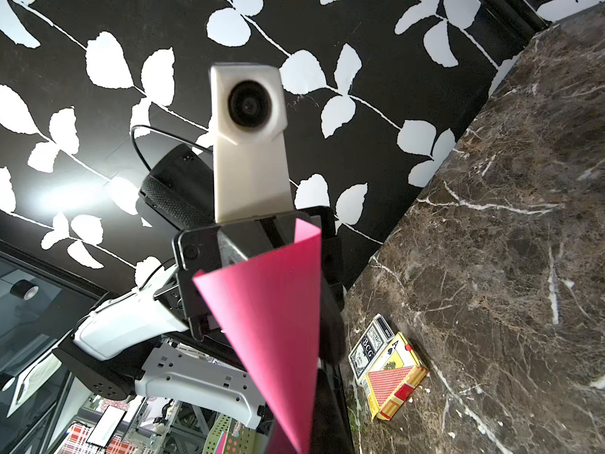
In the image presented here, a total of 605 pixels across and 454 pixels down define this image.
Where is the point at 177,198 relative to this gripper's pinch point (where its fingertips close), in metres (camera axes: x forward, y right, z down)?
(0.105, -0.099, -0.073)

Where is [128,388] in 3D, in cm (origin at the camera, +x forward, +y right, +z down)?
(36.6, -25.3, 22.0)

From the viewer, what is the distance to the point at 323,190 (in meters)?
0.634

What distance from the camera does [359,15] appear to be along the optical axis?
1.703 ft

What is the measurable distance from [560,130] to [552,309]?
0.240 metres

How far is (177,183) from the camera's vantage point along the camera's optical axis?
0.666 ft

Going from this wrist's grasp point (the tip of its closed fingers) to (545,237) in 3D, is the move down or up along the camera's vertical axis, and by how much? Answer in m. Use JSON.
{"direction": "up", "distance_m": 0.041}

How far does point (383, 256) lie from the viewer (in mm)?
591

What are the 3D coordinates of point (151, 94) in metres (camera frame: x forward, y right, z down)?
(0.561, -0.330, -0.267)

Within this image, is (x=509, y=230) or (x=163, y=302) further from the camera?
(x=509, y=230)

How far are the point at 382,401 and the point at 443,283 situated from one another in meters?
0.192

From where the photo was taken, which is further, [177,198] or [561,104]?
[561,104]

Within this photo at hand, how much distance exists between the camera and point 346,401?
0.464 metres

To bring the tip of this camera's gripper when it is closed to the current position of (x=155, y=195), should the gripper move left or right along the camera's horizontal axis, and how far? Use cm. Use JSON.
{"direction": "left", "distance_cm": 11.2}

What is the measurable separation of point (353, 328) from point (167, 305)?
406 mm

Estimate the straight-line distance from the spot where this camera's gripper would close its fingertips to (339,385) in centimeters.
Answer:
47.9

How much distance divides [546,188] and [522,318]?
165 millimetres

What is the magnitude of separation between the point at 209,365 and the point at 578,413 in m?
0.437

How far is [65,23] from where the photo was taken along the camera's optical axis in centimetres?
51.7

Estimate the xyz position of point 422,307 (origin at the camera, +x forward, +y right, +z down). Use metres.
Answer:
(0.413, 0.197, 0.123)

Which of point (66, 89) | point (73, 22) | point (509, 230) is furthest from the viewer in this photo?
point (66, 89)

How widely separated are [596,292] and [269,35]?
24.31 inches

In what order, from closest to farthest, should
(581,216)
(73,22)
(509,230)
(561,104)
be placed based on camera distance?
(581,216) < (509,230) < (561,104) < (73,22)

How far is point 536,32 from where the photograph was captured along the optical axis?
1.657ft

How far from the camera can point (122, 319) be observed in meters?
0.299

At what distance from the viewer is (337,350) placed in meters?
0.093

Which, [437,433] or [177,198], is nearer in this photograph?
[177,198]
